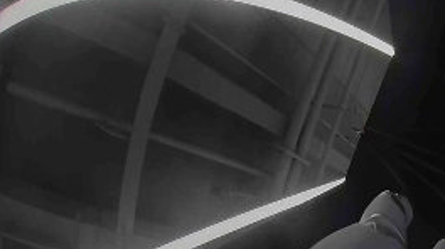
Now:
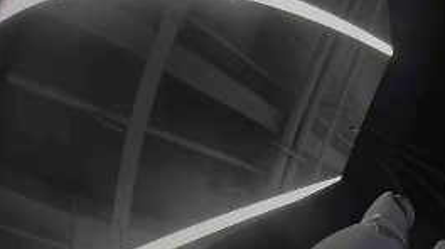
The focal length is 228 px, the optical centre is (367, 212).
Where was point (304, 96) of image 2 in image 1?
[306, 99]
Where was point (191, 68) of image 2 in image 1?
[193, 73]
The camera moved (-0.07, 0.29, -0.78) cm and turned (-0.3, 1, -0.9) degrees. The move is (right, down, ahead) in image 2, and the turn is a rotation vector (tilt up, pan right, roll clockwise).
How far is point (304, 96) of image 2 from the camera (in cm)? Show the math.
Match in image 1: (306, 99)
Lens distortion: too large to triangulate
Depth by eye ≈ 263.5 cm
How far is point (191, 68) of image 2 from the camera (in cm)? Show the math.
Match in image 1: (193, 73)
Lens distortion: too large to triangulate
Depth by eye ≈ 153.6 cm
